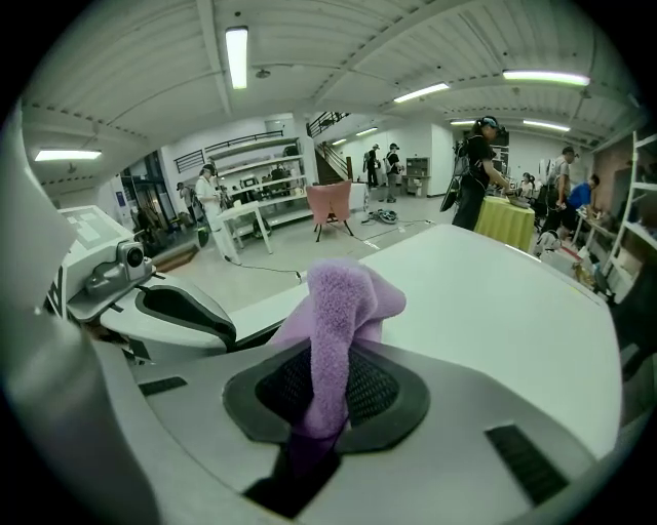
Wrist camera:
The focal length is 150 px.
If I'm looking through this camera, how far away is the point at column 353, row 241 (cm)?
233.8 centimeters.
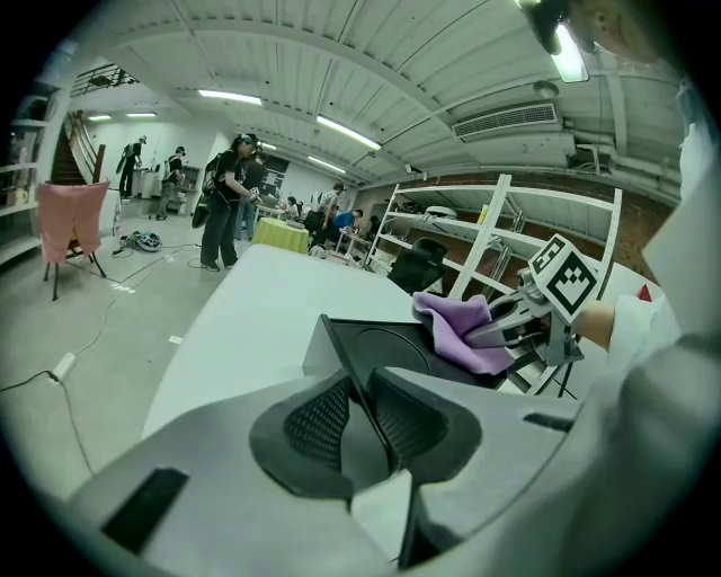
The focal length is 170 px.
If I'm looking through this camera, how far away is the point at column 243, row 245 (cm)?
295.5 centimeters.
